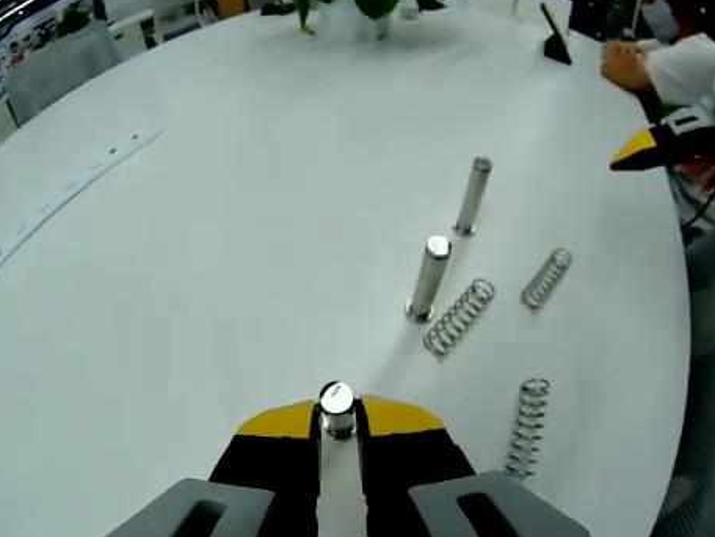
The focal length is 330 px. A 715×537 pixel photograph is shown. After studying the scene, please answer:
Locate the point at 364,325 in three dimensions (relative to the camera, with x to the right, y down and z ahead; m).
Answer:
(0.004, 0.032, 0.187)

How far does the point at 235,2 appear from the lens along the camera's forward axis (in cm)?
309.0

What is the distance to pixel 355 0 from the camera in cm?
40.3

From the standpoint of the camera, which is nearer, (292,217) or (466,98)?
(292,217)

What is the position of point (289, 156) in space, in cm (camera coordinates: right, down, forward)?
(-6.1, -10.1, 28.4)

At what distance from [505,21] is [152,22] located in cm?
265.7

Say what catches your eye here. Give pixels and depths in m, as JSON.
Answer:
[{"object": "short shiny steel pin", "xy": [337, 409], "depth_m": 0.103}]

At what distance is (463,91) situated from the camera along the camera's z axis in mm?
382

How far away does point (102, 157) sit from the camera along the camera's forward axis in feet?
0.99

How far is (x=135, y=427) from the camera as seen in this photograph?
0.14 m

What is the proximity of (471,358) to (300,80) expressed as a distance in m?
0.40

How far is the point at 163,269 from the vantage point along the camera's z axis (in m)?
0.21

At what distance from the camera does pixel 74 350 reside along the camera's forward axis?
0.532ft

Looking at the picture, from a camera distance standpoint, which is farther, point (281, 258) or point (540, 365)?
point (281, 258)

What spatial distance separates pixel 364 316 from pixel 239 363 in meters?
0.08

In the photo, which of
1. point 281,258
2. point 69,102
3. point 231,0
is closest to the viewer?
point 281,258

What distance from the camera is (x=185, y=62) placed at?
51.0cm

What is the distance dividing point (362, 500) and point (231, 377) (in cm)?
9.4
